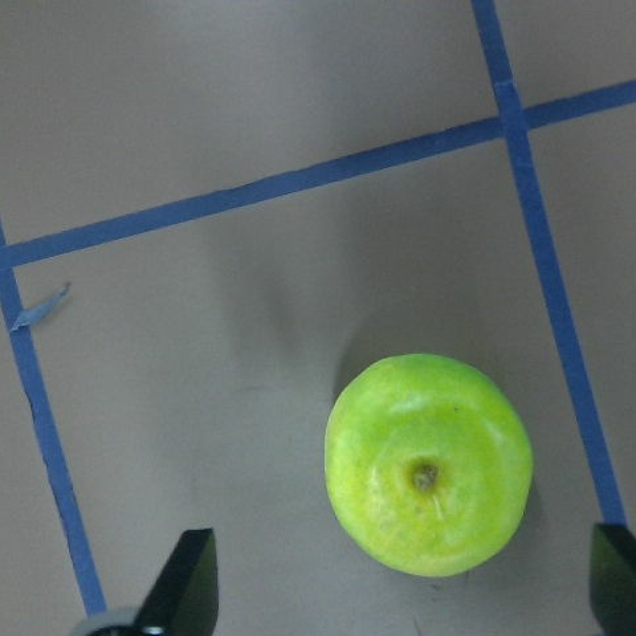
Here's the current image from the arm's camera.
Prompt: Tell me how the hand must move, in its own frame, to be at the apple.
Response: right: 15 millimeters; up: 1 millimeter; forward: 58 millimeters

